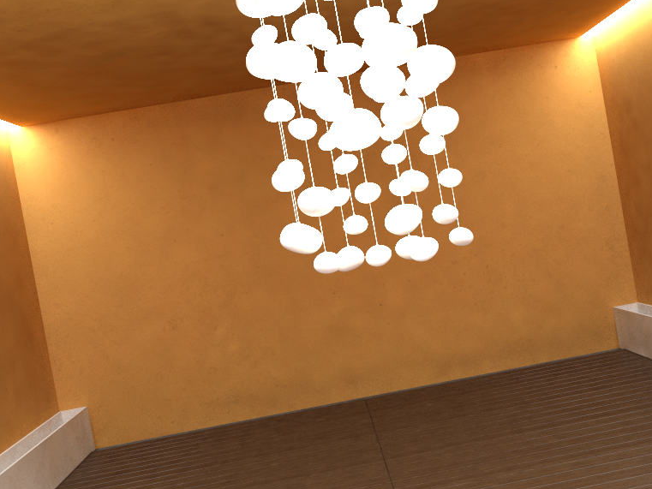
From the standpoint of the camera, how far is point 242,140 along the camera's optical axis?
23.2 ft

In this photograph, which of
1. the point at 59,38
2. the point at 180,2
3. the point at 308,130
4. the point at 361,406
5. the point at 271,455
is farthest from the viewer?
the point at 361,406

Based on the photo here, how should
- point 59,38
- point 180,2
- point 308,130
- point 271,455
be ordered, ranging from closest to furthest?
point 308,130 < point 180,2 < point 59,38 < point 271,455

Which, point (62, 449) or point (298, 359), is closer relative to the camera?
point (62, 449)

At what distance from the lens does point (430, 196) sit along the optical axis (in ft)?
23.3

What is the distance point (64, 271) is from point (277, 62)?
18.1 feet

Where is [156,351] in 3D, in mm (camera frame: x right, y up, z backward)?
(-1551, -982, -7082)

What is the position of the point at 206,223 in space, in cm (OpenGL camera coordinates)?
(-109, 19, -707)

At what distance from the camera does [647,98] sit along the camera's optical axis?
6.23m

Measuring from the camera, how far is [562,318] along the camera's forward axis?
23.4ft

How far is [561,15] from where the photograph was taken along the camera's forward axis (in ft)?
20.0

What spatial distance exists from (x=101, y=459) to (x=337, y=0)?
434cm

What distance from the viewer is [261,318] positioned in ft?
23.3

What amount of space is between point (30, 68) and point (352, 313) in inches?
137

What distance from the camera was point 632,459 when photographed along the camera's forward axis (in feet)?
14.1

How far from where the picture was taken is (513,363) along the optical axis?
715 cm

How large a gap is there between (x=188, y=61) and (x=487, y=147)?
297cm

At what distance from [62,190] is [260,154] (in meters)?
1.81

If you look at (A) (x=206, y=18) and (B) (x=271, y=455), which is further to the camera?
(B) (x=271, y=455)

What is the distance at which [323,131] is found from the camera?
7.07 metres

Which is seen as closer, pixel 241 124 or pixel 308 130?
pixel 308 130

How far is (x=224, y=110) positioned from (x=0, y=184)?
6.62ft

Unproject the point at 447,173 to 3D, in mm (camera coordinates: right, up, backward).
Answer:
(388, 227, -2401)
